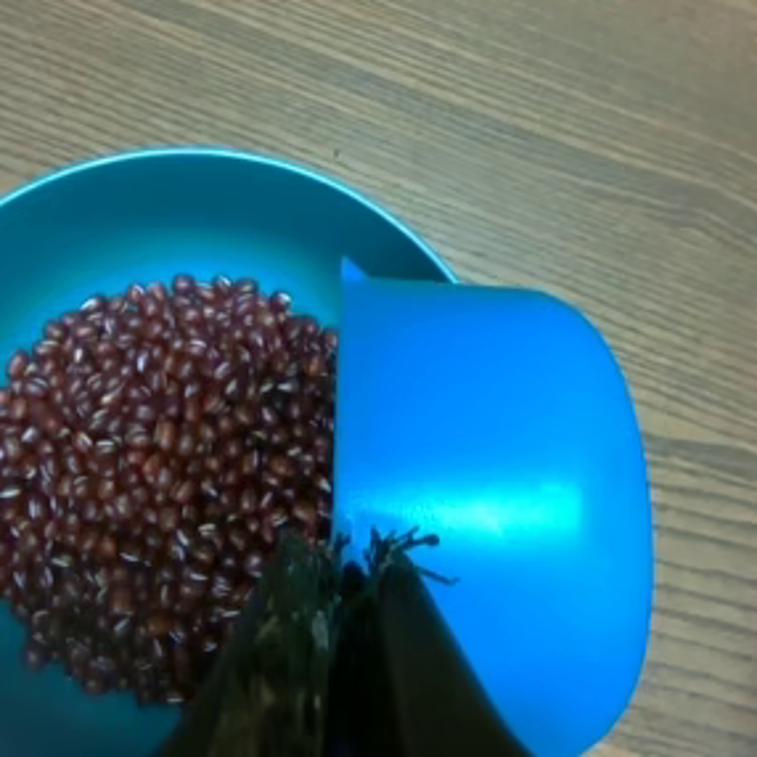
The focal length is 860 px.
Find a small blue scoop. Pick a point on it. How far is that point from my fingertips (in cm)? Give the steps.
Where the fingertips would meet: pixel (361, 591), depth ≈ 9.5 cm
Small blue scoop: pixel (485, 411), depth ≈ 11.4 cm
Ahead = object depth − fingertip depth = 11.4 − 9.5 = 1.9 cm
Right of the fingertips ≈ 1.7 cm
Down from the fingertips ≈ -1.7 cm
Total distance = √(ahead² + right² + down²) = √(1.9² + 1.7² + (-1.7)²) = 3.1 cm
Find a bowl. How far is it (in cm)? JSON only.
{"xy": [144, 215], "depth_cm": 24.2}
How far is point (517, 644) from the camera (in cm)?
10.5
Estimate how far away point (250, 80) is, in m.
0.338
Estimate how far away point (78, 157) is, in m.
0.319
